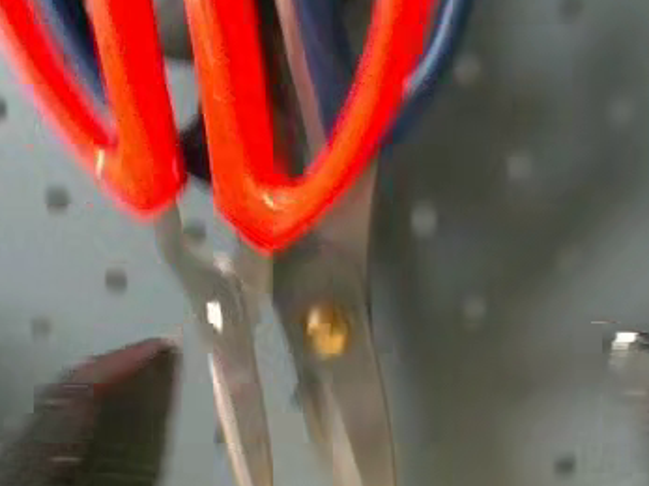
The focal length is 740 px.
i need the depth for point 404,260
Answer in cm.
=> 18 centimetres
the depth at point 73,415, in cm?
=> 7 centimetres
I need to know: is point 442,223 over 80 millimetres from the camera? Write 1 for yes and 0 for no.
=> 1
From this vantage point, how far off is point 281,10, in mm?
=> 101 millimetres
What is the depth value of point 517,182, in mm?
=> 171 millimetres
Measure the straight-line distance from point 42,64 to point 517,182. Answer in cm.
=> 11 centimetres
